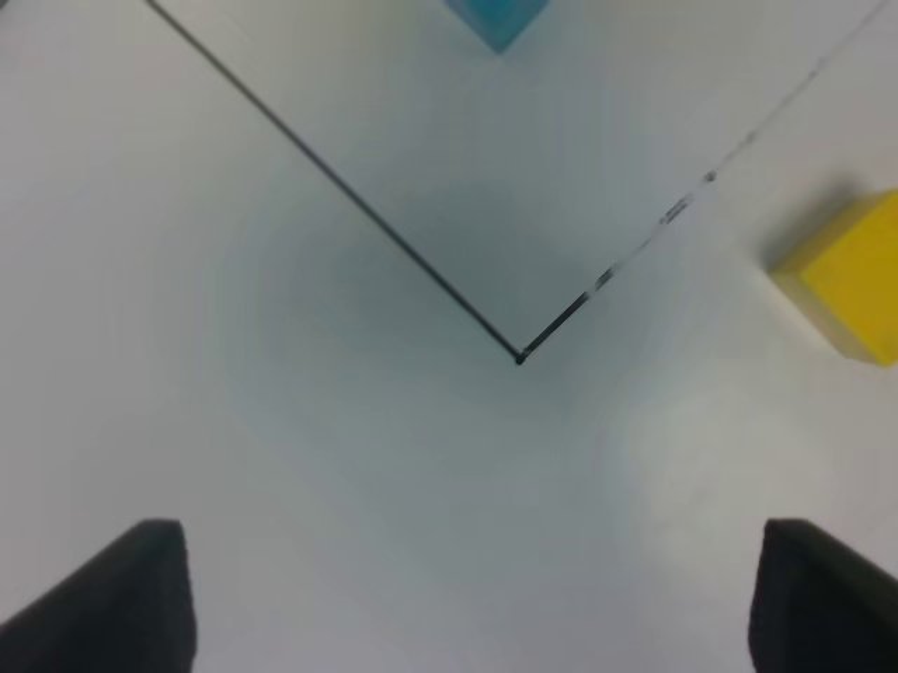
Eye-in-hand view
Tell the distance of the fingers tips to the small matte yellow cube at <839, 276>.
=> 199 mm
